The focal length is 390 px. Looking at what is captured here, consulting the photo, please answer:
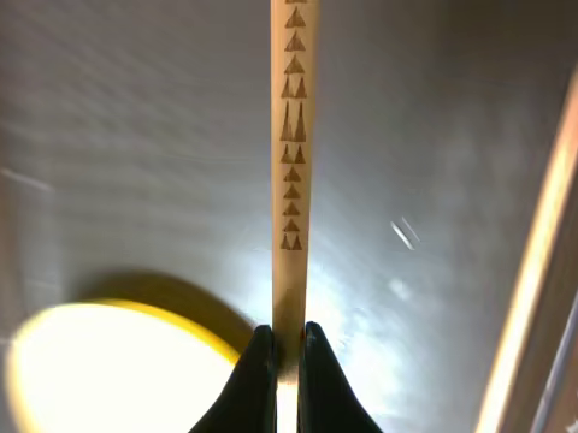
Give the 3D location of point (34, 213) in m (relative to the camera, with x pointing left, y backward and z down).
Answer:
(0.153, -0.230, -0.002)

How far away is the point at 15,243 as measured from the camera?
242mm

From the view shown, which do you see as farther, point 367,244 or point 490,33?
point 367,244

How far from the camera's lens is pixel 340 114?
16.4 cm

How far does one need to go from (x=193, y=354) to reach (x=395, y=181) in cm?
14.4

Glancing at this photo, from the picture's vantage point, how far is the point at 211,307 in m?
0.214

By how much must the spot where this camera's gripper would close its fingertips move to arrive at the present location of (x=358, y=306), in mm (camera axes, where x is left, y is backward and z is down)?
(-35, -93, 9)

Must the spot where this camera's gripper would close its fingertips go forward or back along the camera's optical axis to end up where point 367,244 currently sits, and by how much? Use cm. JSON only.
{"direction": "forward", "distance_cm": 8.3}

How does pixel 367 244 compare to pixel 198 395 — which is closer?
pixel 367 244

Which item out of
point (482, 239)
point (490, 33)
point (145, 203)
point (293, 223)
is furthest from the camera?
point (145, 203)

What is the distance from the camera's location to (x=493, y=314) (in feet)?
0.560

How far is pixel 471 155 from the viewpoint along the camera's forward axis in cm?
15.5

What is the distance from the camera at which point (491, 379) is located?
7.06 inches

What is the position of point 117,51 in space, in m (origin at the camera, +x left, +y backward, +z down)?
(0.082, -0.185, -0.080)

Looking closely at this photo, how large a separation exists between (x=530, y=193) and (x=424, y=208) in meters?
0.039

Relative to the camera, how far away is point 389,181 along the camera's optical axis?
6.56 inches

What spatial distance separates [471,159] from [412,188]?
0.025 metres

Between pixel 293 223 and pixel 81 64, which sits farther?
pixel 81 64

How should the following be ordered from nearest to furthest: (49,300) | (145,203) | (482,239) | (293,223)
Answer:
1. (293,223)
2. (482,239)
3. (145,203)
4. (49,300)

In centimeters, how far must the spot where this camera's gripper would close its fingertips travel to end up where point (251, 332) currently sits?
12.1

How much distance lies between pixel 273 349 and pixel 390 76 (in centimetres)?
11.7

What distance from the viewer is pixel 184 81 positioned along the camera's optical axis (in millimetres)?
180

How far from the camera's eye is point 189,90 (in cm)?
18.0

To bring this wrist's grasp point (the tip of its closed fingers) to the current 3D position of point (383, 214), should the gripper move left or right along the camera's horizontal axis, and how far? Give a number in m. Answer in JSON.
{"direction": "right", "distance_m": 0.043}

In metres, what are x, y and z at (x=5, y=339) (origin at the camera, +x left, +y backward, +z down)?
(0.203, -0.274, 0.088)

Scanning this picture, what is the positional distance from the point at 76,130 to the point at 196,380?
0.154m
